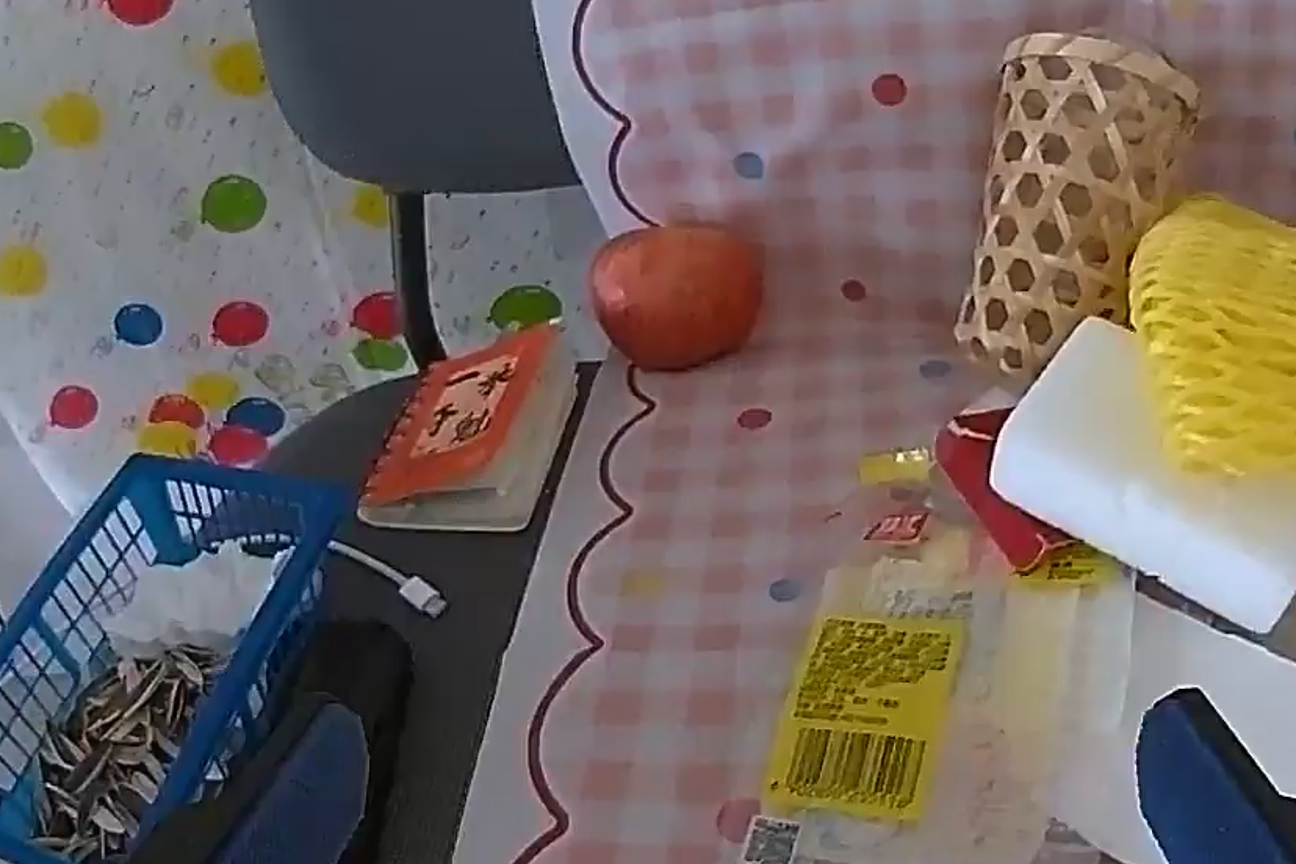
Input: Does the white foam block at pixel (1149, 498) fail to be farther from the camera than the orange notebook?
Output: Yes.
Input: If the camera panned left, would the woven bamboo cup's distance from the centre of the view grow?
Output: Yes.
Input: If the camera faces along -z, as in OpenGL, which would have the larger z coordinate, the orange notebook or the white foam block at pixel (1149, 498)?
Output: The white foam block.
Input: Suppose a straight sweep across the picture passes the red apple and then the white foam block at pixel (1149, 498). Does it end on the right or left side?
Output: Right.
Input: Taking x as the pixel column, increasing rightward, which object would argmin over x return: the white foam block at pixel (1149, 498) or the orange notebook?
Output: The orange notebook.
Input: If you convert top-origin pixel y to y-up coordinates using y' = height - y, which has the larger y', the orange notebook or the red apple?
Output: The red apple.
